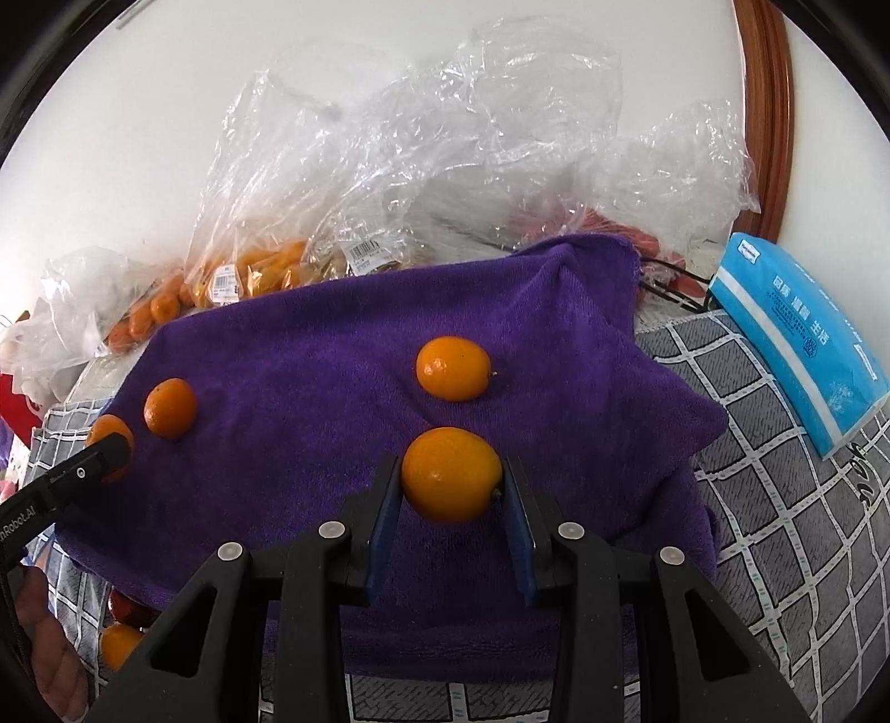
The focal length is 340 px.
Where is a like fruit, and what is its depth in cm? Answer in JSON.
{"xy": [454, 367], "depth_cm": 15.9}
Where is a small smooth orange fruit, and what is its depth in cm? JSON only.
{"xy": [452, 473], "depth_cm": 10.0}
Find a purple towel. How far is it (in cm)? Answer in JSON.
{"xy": [312, 377], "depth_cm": 19.7}
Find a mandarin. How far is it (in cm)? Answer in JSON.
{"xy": [170, 408], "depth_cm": 15.9}
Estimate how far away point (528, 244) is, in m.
0.239
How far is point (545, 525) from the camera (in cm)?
7.8
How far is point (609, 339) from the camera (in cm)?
14.9
